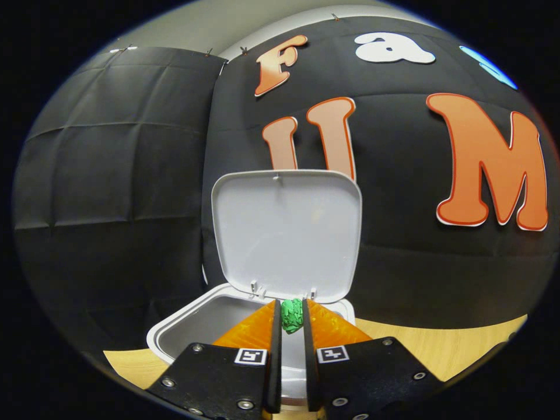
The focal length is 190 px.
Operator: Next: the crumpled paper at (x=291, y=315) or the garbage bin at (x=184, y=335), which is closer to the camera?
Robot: The crumpled paper, by the look of it.
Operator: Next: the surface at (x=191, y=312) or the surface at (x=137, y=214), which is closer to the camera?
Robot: The surface at (x=191, y=312), by the look of it.
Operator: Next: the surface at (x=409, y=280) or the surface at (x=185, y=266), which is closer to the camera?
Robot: The surface at (x=409, y=280), by the look of it.
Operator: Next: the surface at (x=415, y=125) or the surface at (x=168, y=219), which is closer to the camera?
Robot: The surface at (x=415, y=125), by the look of it.
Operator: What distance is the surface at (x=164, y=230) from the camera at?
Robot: Its depth is about 57.5 cm.
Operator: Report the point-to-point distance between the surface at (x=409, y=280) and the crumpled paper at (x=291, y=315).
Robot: ~34.4 cm
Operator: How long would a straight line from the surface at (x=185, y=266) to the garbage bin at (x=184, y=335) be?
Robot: roughly 56.5 cm
